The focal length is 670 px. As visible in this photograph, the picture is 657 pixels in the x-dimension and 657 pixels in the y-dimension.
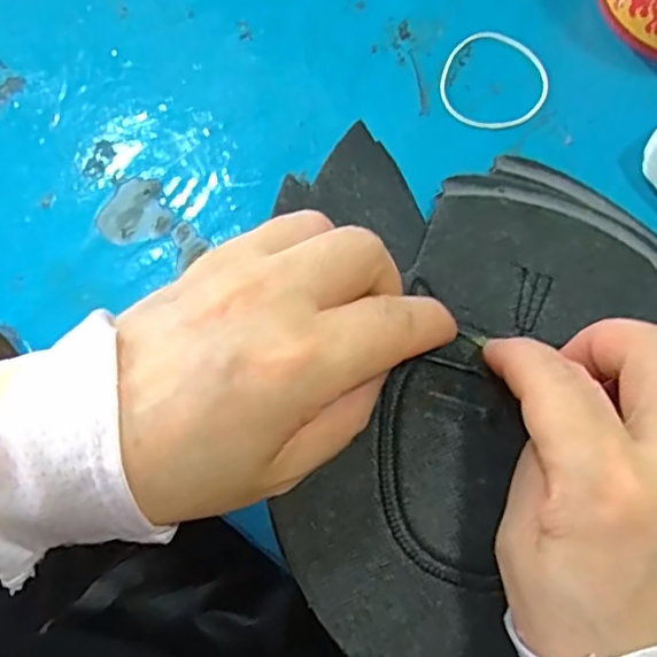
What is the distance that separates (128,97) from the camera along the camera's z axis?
1.153ft

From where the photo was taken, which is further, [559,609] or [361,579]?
[361,579]

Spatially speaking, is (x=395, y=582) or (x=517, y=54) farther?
(x=517, y=54)

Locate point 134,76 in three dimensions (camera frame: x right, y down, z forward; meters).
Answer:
(-0.102, -0.133, 0.356)

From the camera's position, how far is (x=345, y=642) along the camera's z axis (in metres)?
0.219

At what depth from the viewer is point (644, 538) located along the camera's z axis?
16.6cm

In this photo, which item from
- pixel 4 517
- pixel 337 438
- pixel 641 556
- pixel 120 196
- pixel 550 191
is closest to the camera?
pixel 641 556

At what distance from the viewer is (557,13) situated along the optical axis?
1.187 ft

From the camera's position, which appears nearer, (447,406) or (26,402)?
(26,402)

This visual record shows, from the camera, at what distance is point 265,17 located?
0.363 m

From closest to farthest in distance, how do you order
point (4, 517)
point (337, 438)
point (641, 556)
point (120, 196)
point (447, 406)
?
point (641, 556) < point (4, 517) < point (337, 438) < point (447, 406) < point (120, 196)

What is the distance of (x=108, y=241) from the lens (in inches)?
12.85

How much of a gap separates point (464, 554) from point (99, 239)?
0.729 feet

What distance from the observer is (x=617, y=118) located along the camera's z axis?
34.2cm

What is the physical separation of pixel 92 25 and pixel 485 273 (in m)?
0.260

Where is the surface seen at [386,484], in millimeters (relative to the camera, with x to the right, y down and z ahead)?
(20, 53, 230)

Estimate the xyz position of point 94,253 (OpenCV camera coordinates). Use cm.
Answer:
(-11.4, -3.7, 32.7)

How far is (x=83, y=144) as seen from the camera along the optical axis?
34.2 cm

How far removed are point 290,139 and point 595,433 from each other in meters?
0.225

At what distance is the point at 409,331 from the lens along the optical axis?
0.207 metres

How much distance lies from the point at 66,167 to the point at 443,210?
0.196m

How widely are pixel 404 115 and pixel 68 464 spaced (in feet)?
0.808

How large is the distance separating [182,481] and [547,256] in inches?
6.19
